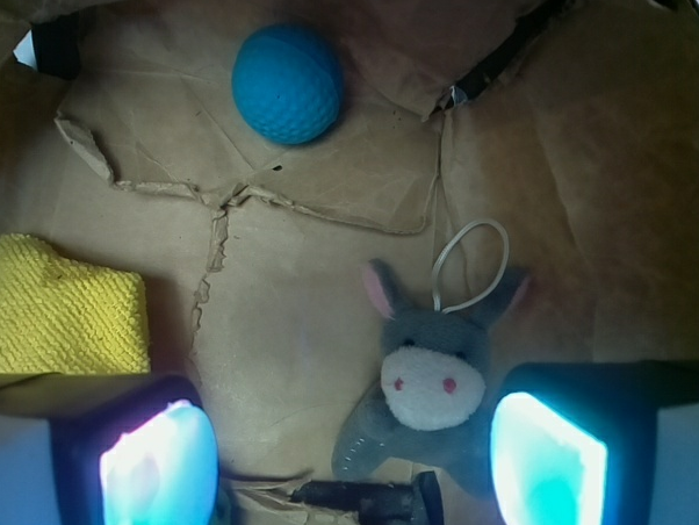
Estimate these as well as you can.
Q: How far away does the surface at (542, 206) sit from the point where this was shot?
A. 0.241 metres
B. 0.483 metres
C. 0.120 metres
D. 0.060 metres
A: C
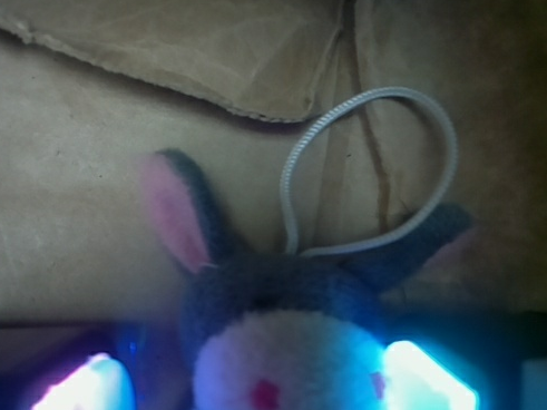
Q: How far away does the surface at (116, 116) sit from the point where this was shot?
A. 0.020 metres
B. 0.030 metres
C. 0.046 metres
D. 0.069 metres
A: D
